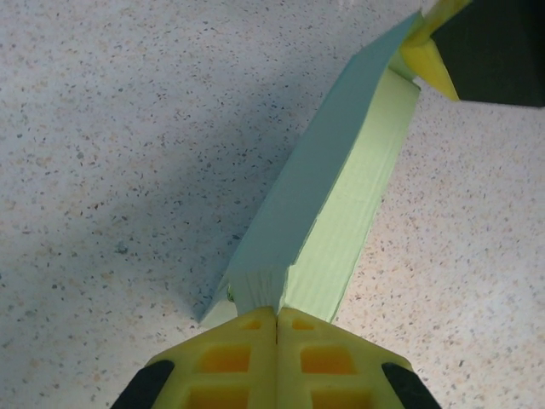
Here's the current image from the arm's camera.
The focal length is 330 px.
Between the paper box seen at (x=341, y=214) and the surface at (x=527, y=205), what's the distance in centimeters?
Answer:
Just about 29.1 cm.
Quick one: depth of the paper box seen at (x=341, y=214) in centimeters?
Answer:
Roughly 13.5 cm.
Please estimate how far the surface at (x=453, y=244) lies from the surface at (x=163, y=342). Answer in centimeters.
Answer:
23.7 cm or so.
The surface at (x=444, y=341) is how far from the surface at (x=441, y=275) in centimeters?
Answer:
approx 4.9 cm
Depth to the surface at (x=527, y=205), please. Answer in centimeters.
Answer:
It's 32.3 cm away.
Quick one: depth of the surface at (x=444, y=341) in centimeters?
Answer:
Somewhere near 23.8 cm.
